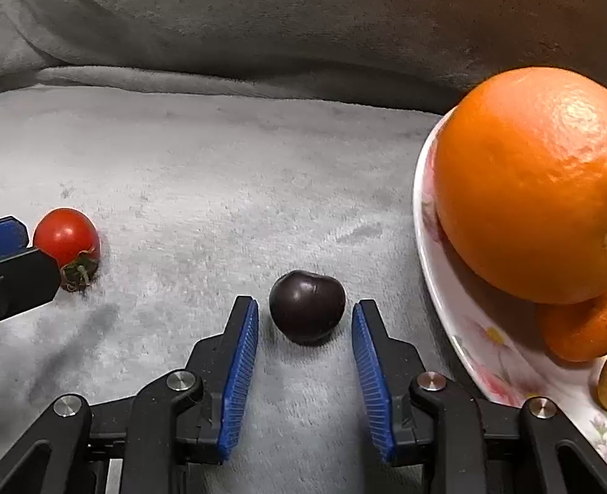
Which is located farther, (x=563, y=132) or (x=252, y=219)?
(x=252, y=219)

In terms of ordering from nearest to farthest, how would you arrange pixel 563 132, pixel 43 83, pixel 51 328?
pixel 563 132 < pixel 51 328 < pixel 43 83

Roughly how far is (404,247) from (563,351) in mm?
74

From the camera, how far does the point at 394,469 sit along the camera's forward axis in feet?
0.334

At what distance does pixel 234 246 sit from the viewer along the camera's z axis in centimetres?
15.0

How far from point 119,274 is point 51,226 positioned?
0.118ft

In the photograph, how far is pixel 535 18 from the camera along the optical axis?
4.89 inches

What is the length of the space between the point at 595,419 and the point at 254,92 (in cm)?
22.7

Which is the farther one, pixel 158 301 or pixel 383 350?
pixel 158 301

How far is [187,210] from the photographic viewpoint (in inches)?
6.34

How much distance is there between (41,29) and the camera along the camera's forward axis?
204 millimetres

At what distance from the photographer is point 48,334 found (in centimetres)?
13.1

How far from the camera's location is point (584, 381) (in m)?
0.100

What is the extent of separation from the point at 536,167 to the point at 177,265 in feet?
0.426

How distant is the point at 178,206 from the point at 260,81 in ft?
0.321

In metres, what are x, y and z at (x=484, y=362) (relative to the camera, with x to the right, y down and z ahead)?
(0.049, 0.032, 0.091)

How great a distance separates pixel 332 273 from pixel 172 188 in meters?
0.086

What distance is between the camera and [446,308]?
0.323ft

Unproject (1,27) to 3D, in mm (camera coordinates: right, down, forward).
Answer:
(-264, -183, 206)

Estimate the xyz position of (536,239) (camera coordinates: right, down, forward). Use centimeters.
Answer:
(5.0, -0.1, 6.9)

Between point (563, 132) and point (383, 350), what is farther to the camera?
point (383, 350)

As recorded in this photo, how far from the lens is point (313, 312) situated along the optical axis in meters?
0.118

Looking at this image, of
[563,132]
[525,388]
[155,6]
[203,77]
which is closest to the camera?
[563,132]
